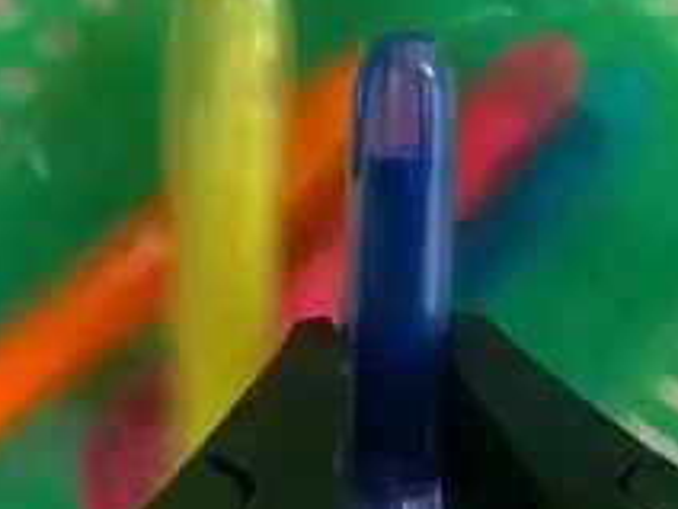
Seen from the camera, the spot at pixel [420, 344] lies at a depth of nine centimetres.
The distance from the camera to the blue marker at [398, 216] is nine centimetres.
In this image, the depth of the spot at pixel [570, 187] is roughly fourteen centimetres.
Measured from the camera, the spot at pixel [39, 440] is fourteen centimetres away.
